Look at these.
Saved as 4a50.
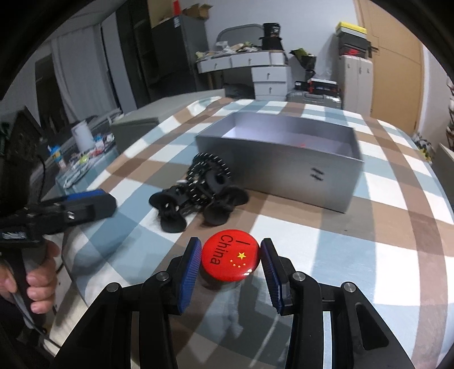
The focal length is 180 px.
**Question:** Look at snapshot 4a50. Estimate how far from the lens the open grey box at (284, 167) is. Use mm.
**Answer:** 163 mm

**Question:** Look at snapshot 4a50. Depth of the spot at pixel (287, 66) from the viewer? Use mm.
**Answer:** 1280 mm

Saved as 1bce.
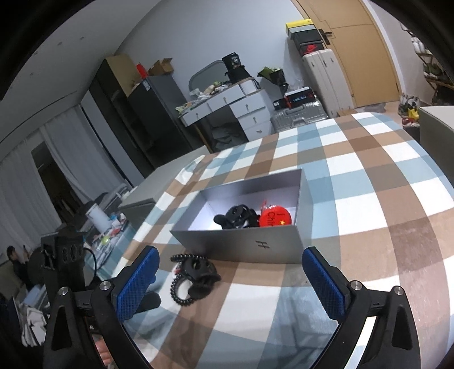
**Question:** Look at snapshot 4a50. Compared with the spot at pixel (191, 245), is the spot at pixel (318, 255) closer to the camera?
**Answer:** no

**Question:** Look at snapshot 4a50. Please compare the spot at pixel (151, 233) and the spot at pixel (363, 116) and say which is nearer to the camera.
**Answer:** the spot at pixel (151, 233)

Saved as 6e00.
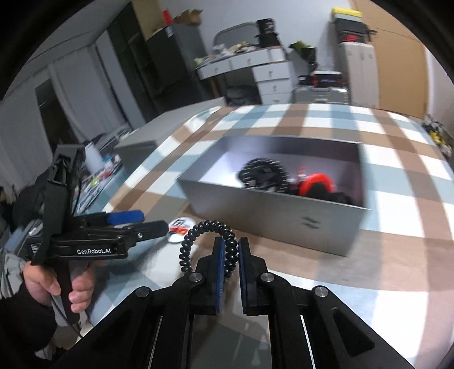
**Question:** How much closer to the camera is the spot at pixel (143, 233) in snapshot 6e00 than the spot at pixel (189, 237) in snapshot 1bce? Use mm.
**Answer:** 70 mm

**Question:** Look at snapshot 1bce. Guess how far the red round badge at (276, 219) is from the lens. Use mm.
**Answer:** 216 mm

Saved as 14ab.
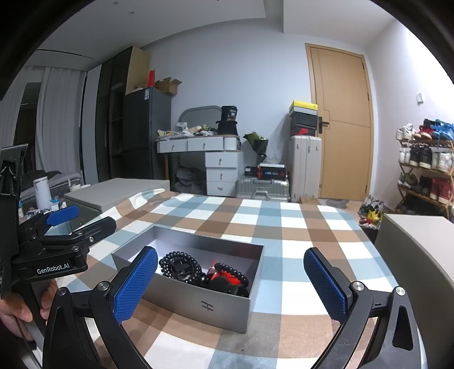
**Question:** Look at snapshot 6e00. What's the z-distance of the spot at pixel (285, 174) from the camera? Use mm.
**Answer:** 177 mm

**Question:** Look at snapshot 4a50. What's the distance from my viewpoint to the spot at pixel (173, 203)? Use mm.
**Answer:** 161 mm

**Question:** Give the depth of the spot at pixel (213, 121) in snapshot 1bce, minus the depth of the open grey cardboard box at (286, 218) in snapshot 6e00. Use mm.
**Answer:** 2046 mm

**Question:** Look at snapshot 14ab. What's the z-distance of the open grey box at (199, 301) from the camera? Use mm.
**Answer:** 149 mm

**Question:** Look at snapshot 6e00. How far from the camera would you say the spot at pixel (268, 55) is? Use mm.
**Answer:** 1157 mm

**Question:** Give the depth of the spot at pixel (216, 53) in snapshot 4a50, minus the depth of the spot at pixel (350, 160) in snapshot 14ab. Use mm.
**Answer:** -440 mm

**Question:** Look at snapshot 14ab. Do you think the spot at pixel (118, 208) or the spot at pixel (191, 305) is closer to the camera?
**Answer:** the spot at pixel (191, 305)

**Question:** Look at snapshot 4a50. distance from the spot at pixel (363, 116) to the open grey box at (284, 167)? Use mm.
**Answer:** 496 mm

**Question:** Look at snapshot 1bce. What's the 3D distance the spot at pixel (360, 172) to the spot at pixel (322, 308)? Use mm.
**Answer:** 217 mm

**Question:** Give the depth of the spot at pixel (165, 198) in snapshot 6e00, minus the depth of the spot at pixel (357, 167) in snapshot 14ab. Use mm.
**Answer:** -1538 mm

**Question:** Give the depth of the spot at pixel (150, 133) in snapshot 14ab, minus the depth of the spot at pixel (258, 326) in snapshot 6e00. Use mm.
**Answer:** 1685 mm

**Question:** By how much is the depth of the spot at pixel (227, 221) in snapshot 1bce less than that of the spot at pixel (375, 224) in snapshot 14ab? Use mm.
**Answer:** 789 mm

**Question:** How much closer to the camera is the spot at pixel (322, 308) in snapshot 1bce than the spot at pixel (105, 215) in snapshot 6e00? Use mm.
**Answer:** 80 mm

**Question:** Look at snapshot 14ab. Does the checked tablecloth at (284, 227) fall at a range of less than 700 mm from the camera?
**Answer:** yes

